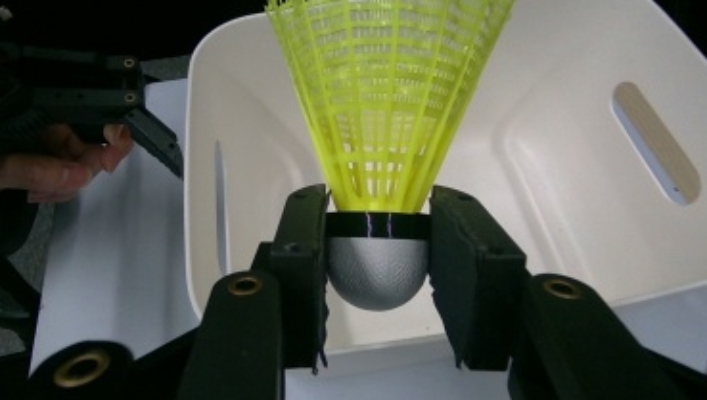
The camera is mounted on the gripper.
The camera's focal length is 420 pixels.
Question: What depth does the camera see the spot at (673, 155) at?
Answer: The spot at (673, 155) lies at roughly 237 millimetres from the camera.

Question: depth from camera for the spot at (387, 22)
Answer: The spot at (387, 22) appears at a camera distance of 85 millimetres.

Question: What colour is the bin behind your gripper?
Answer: The bin is white.

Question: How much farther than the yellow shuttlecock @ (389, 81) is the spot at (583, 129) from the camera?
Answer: The extra depth of the spot at (583, 129) over the yellow shuttlecock @ (389, 81) is 209 millimetres.

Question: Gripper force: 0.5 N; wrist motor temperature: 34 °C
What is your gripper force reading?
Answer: The gripper force reading is 0.5 N.

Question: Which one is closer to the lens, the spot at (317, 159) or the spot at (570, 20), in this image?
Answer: When the spot at (317, 159) and the spot at (570, 20) are compared by distance to the camera, the closer is the spot at (570, 20).

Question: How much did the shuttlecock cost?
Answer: I can't tell its price from a photo.

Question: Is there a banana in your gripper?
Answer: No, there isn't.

